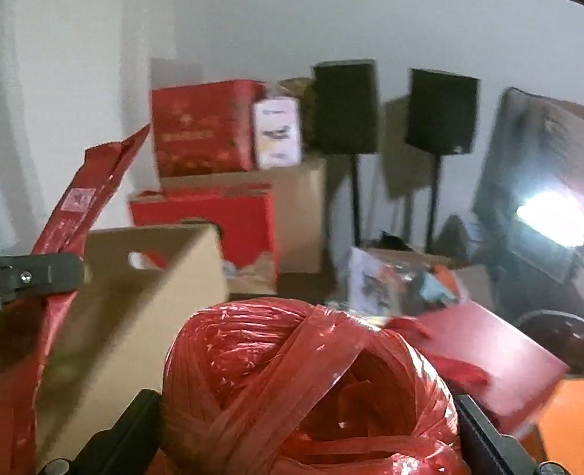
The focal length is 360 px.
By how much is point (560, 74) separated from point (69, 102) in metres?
1.271

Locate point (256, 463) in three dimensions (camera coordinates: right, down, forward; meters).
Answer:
(-0.009, 0.053, 0.073)

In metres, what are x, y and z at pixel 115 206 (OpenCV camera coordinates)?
(-0.335, -0.067, 0.632)

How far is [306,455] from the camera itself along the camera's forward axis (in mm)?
79

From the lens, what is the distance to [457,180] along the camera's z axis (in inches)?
42.83

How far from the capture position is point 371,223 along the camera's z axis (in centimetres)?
121.3

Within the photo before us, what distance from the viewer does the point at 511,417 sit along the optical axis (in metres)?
0.177

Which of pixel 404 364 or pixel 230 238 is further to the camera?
pixel 230 238

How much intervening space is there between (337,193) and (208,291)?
0.805 metres

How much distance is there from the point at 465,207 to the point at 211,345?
119.0 centimetres

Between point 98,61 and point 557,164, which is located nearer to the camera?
point 98,61

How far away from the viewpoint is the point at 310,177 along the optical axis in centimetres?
78.4

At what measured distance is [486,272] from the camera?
783mm

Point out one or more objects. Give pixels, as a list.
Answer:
- red plastic-twine ball (314,425)

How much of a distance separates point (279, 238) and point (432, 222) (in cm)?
49.6

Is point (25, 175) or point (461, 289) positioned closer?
point (25, 175)

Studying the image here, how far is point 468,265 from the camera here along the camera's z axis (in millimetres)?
830

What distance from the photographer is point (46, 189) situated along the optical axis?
44.8 cm
